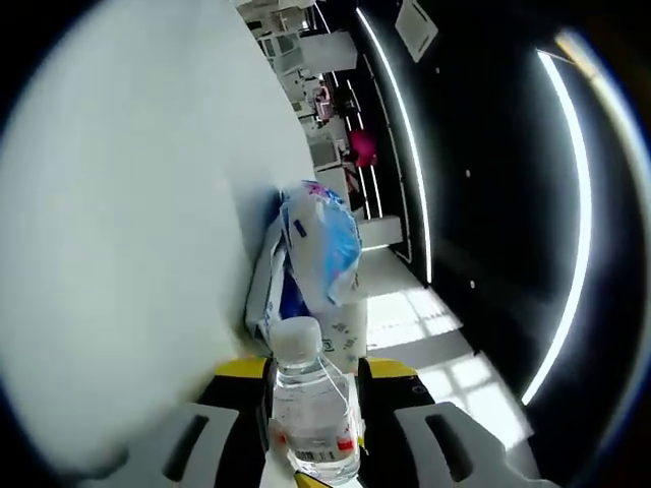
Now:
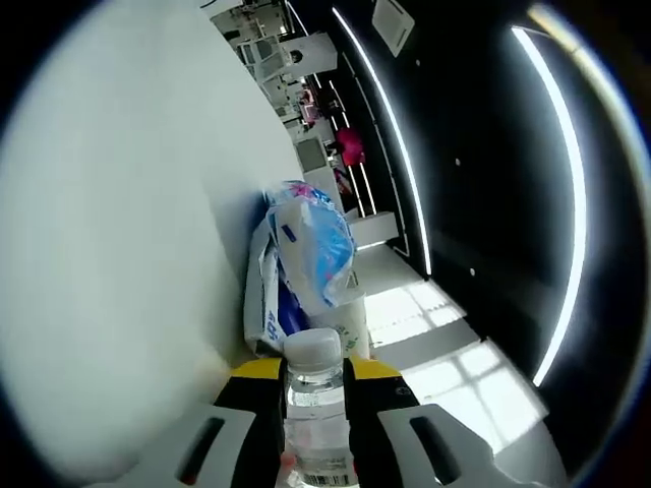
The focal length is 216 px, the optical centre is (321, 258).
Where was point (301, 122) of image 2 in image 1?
[316, 119]
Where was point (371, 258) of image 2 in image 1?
[374, 261]
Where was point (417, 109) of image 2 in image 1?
[431, 118]
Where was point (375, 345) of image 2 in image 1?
[369, 347]
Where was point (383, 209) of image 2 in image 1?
[390, 213]
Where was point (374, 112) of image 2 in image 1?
[389, 115]
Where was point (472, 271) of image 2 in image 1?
[472, 284]
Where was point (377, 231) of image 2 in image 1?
[382, 234]
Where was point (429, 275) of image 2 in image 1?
[429, 282]
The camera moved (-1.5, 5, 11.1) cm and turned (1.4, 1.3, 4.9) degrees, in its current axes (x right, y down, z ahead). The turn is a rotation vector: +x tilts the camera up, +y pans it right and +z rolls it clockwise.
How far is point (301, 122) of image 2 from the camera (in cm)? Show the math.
Match in image 1: (316, 119)
Lens distortion: too large to triangulate
Estimated depth ≈ 346.6 cm
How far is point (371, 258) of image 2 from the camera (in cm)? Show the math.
Match in image 1: (374, 261)
Lens distortion: small
Without the rotation = (374, 261) rotated by (-1.4, -1.3, -4.9) degrees = (369, 262)
Shift in y = 262 − 258 = 4 px, too small to triangulate
Estimated depth ≈ 616.2 cm
